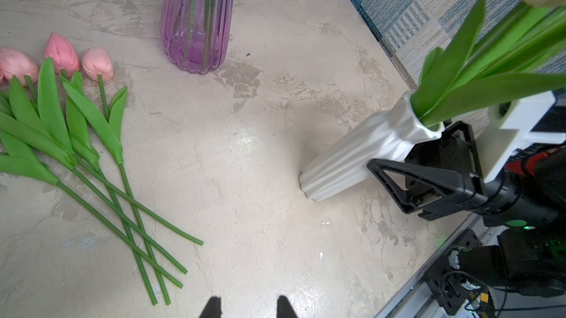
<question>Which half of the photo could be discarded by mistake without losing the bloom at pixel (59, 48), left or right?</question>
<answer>Right</answer>
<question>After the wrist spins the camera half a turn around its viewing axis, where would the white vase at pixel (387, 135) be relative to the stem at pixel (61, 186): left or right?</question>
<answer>Left</answer>
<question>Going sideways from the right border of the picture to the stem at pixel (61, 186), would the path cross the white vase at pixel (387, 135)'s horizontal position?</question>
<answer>Yes</answer>
